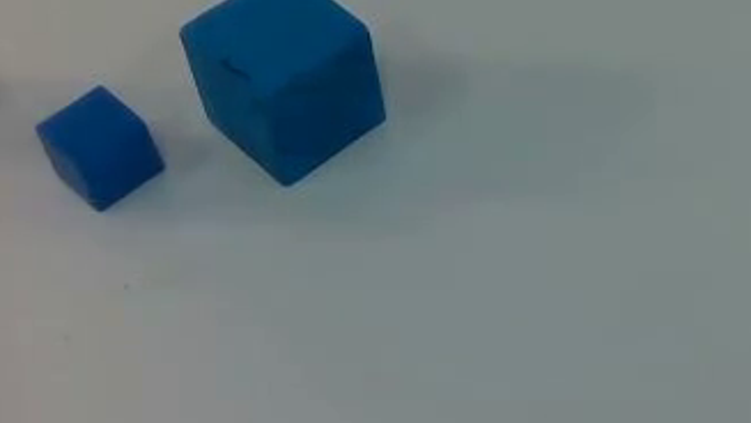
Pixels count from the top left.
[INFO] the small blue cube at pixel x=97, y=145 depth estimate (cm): 49.4
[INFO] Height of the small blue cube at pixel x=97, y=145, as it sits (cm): 2.8
